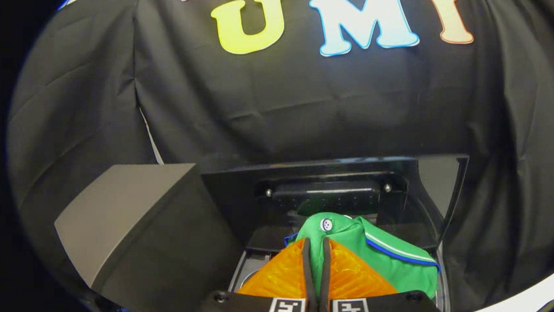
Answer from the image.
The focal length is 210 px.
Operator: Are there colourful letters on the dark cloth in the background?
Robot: Yes, several colourful letters are on the dark cloth.
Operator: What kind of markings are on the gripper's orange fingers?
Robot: They carry square black-and-white markers.
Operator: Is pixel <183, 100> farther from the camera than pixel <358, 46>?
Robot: yes
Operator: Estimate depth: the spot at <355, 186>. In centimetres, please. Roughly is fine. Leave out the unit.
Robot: 24
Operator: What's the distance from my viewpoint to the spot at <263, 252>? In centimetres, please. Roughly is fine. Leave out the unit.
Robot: 41
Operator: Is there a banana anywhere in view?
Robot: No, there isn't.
